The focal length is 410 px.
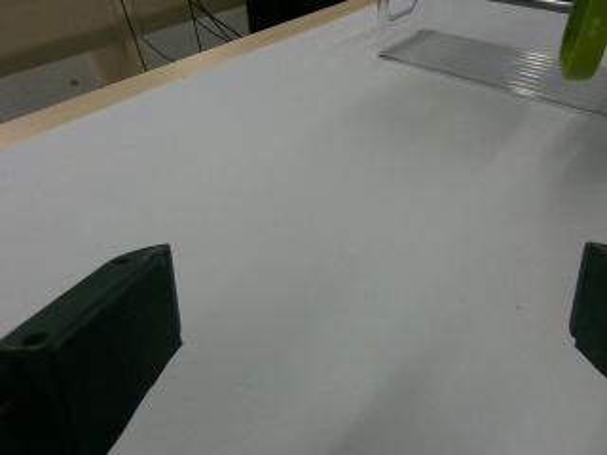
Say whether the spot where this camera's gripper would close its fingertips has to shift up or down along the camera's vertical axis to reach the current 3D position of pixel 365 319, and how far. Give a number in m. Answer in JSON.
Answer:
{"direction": "down", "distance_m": 0.035}

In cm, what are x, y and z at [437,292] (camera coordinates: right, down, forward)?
(6.6, 3.2, 19.6)

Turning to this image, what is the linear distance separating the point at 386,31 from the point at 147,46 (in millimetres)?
1504

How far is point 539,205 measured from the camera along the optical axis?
235mm

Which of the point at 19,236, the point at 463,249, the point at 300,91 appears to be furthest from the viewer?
the point at 300,91

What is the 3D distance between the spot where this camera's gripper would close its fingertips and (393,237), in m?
0.117

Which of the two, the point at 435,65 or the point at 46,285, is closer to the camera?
the point at 46,285

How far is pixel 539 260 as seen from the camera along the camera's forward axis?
0.205 m

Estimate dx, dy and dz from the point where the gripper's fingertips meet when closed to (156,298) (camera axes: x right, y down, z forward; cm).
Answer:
(-4.7, 0.5, -3.5)

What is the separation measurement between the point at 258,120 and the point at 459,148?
0.510 ft

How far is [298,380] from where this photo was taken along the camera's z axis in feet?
0.561

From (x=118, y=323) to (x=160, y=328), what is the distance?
12 millimetres

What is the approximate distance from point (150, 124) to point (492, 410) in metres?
0.304

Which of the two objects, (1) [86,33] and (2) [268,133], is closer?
(2) [268,133]

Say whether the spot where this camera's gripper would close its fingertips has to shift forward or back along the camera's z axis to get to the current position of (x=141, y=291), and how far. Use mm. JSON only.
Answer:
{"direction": "back", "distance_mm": 39}

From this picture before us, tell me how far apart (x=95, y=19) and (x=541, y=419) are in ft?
5.783

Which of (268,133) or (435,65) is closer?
(268,133)

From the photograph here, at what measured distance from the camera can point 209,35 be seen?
190.2 cm

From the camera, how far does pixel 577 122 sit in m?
0.298

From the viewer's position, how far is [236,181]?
0.274 metres

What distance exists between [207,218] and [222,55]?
0.843ft

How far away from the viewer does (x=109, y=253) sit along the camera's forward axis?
0.764ft

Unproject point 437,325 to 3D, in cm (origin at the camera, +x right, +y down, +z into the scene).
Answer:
(6.1, 4.5, 18.4)

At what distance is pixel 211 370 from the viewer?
0.582 feet

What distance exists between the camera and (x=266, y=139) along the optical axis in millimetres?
309

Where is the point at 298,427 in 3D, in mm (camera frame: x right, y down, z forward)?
(-2, 76, 157)

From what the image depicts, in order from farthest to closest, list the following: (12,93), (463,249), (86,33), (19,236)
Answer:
1. (12,93)
2. (86,33)
3. (19,236)
4. (463,249)
